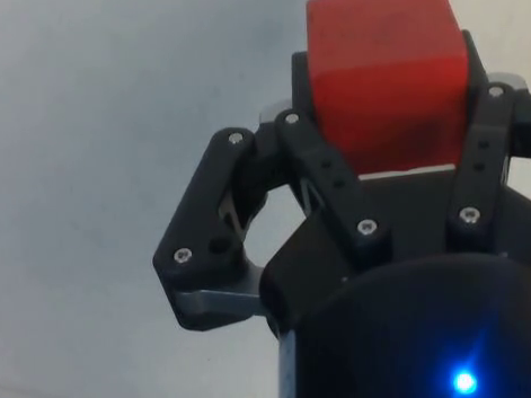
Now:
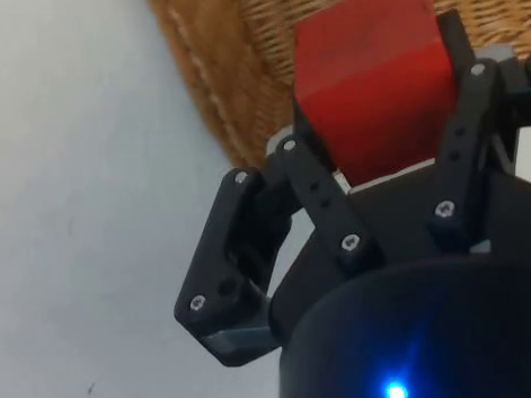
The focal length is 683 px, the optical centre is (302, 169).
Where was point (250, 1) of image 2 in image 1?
out of view
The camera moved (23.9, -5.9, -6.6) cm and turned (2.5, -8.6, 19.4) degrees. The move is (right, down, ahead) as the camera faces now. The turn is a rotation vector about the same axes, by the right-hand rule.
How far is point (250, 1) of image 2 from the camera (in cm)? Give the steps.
In image 1: out of view, so can't triangulate
Estimated depth ≈ 37.5 cm
